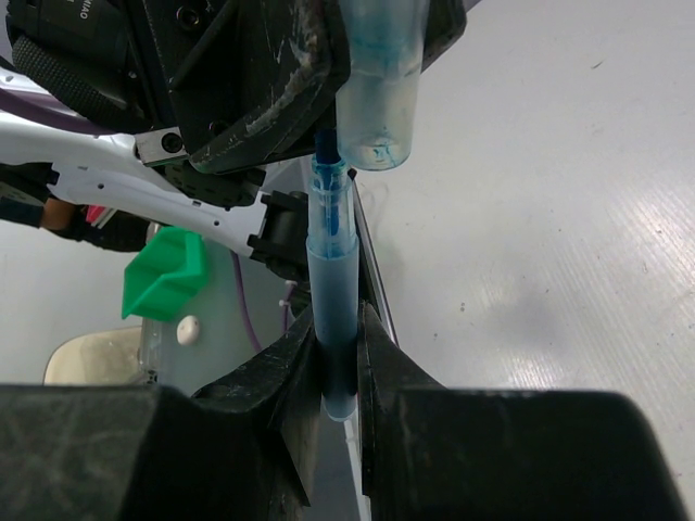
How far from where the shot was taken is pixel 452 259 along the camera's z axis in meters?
0.47

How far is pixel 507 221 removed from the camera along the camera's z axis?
17.22 inches

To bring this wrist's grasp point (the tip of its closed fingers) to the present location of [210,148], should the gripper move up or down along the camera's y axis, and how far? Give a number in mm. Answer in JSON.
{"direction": "up", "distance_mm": 46}

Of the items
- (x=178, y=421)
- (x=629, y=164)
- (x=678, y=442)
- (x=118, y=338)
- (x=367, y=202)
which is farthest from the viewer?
(x=118, y=338)

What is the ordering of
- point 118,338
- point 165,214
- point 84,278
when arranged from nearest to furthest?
point 165,214 < point 118,338 < point 84,278

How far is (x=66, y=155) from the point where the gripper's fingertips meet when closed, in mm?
272

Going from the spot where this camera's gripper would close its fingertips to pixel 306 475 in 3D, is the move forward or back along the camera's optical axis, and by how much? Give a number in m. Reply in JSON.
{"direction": "back", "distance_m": 0.050}

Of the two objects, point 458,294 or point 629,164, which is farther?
point 458,294

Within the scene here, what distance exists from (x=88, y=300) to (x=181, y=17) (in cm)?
235.5

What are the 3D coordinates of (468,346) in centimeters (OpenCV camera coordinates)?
(11.0, 8.7, 41.9)

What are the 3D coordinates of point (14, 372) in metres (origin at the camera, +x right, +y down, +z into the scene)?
(-1.536, 0.514, 1.895)

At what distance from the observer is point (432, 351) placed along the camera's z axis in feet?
1.45

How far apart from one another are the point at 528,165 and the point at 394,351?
1.325 feet

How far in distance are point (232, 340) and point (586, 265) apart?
1.697ft

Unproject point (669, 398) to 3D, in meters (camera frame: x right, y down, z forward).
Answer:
(0.226, 0.101, 0.305)

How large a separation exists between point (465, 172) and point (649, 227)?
201mm

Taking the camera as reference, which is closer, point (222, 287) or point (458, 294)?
point (458, 294)

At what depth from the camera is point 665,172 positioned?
14.06 inches

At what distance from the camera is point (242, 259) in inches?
29.06

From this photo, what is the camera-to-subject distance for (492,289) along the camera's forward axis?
16.66 inches

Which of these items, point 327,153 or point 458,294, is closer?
point 327,153

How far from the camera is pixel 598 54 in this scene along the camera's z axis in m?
0.43

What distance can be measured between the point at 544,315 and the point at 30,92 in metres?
0.44

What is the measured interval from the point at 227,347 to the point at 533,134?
532 millimetres

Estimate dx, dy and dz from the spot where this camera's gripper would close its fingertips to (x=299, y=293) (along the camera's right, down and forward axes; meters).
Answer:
(-0.074, 0.030, 0.441)

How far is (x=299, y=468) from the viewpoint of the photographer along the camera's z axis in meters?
0.09

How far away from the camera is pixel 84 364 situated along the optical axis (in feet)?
4.16
